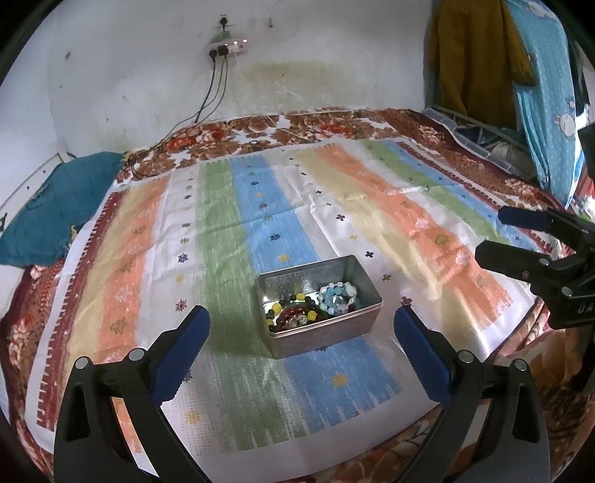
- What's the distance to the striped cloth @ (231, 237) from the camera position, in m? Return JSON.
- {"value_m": 0.446}
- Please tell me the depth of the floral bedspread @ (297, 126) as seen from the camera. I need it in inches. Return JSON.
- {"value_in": 35.8}
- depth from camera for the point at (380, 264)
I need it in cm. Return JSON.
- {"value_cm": 37.7}
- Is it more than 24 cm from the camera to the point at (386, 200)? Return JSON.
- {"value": true}
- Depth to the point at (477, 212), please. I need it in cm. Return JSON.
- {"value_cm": 51.4}
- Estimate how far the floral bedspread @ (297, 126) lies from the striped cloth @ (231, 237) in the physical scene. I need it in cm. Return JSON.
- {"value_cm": 69.7}
